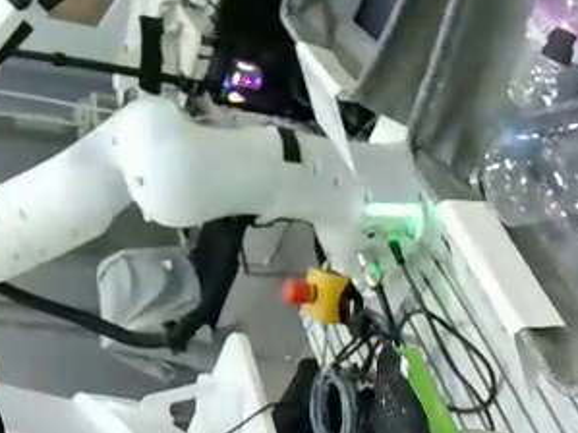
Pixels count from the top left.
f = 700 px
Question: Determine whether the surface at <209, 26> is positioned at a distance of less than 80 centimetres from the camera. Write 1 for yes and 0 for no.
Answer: 0

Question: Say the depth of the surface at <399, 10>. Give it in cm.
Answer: 53.9

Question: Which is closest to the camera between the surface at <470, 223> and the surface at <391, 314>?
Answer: surface at <470, 223>

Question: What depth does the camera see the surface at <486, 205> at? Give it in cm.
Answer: 49.3

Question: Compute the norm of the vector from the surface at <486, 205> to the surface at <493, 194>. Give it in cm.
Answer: 1.4

